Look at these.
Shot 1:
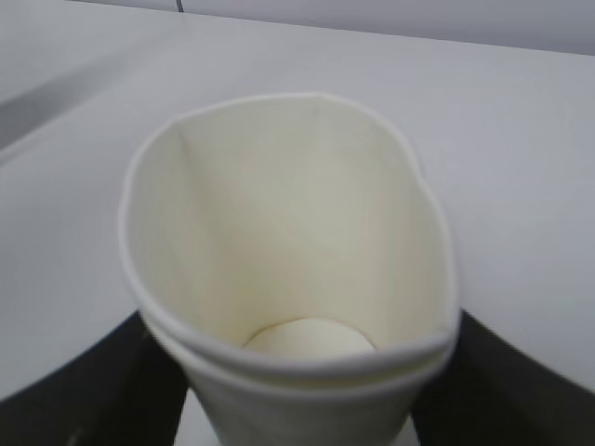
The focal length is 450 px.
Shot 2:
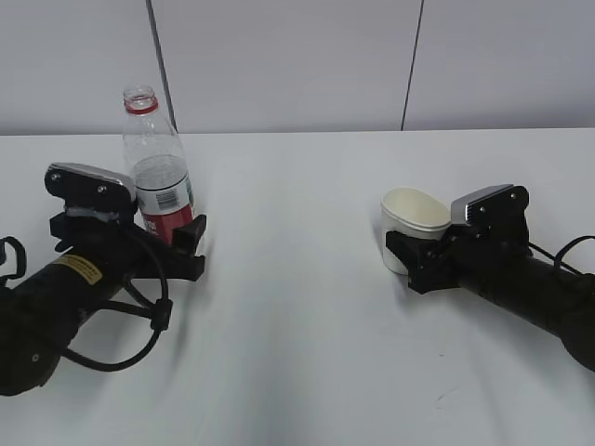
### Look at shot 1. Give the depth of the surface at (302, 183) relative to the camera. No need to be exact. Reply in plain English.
Maybe 5 in.

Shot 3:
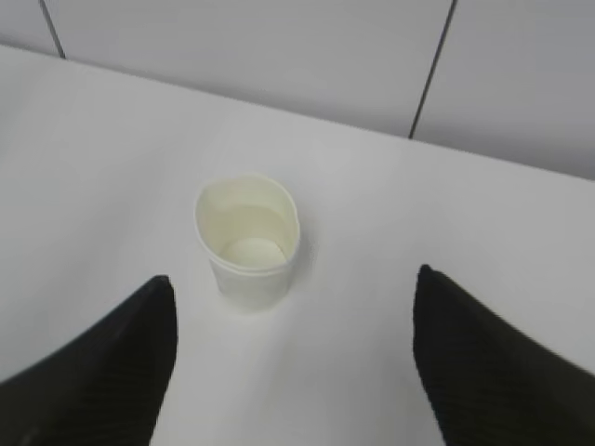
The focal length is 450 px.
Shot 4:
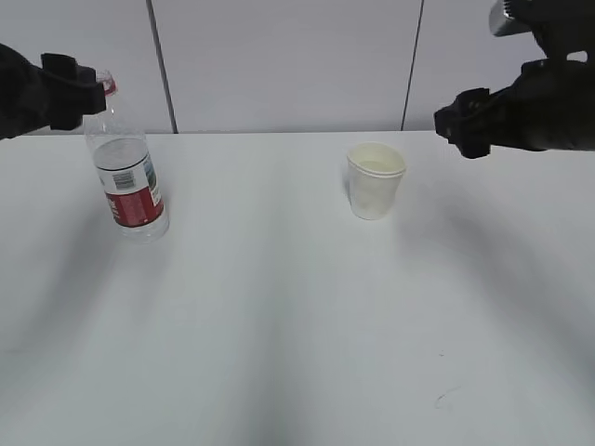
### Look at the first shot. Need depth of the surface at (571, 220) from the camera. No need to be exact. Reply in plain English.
Its depth is about 8 in.

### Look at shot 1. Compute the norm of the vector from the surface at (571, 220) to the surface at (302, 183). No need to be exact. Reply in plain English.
About 5 in.

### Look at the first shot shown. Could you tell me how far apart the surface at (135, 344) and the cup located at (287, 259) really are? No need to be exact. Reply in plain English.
That's roughly 3 in.

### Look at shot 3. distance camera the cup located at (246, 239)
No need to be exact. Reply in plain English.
The depth is 15 in.

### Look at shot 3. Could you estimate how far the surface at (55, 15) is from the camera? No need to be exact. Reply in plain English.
The depth is 19 in.

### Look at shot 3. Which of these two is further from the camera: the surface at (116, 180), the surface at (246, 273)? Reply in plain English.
The more distant is the surface at (116, 180).

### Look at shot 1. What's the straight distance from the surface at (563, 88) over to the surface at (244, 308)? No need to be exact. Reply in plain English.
Straight line: 10 in.

